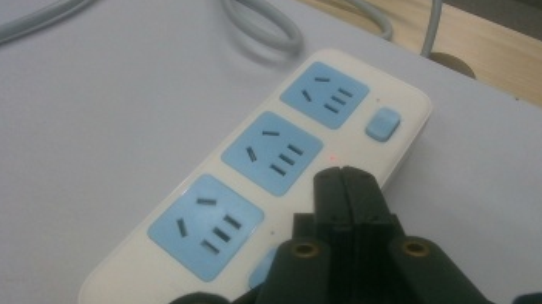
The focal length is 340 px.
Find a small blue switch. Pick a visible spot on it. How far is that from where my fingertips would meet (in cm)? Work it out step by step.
Where the fingertips would meet: at (337, 192), depth ≈ 11.2 cm
Small blue switch: at (385, 121), depth ≈ 15.8 cm
Ahead = object depth - fingertip depth = 15.8 - 11.2 = 4.6 cm
Right of the fingertips ≈ 2.6 cm
Down from the fingertips ≈ -3.1 cm
Distance = √(ahead² + right² + down²) = √(4.6² + 2.6² + (-3.1)²) = 6.1 cm
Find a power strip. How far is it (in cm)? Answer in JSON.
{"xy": [342, 116], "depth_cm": 16.0}
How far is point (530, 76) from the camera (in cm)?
25.3
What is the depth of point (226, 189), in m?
0.139
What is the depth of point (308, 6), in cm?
24.4
